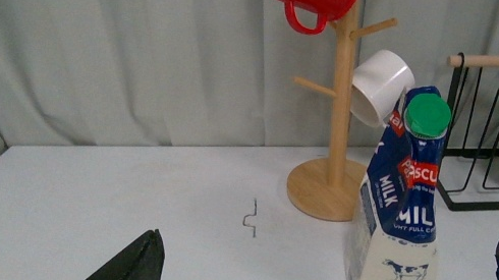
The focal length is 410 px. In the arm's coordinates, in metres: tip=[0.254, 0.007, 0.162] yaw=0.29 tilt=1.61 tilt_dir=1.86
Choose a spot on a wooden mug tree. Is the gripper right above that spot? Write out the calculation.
Wooden mug tree: at (338, 102)
Where the gripper would land: below the image
Gap right in the image ≈ 0.056 m
Gap up in the image ≈ 0.351 m
Image right, in the arm's axes = (cos(yaw), sin(yaw)) = (cos(0.29), sin(0.29)) = (0.958, 0.286)
Image up, in the arm's axes = (-sin(yaw), cos(yaw)) = (-0.286, 0.958)
Move = gap right * image right + gap up * image up = 0.056 * (0.958, 0.286) + 0.351 * (-0.286, 0.958) = (-0.047, 0.352) m
Target = tip + move = (0.254, 0.007) + (-0.047, 0.352) = (0.207, 0.359) m
Length of the move = sqrt((-0.047)^2 + 0.352^2) = 0.355 m
Lined up (within 0.02 m)? 0.355 >= 0.02, so no
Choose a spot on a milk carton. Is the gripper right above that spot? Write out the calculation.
Milk carton: at (398, 224)
Where the gripper would land: below the image
Gap right in the image ≈ 0.078 m
Gap up in the image ≈ 0.159 m
Image right, in the arm's axes = (cos(yaw), sin(yaw)) = (cos(0.29), sin(0.29)) = (0.958, 0.286)
Image up, in the arm's axes = (-sin(yaw), cos(yaw)) = (-0.286, 0.958)
Move = gap right * image right + gap up * image up = 0.078 * (0.958, 0.286) + 0.159 * (-0.286, 0.958) = (0.029, 0.175) m
Target = tip + move = (0.254, 0.007) + (0.029, 0.175) = (0.283, 0.182) m
Length of the move = sqrt(0.029^2 + 0.175^2) = 0.177 m
Lined up (within 0.02 m)? 0.177 >= 0.02, so no
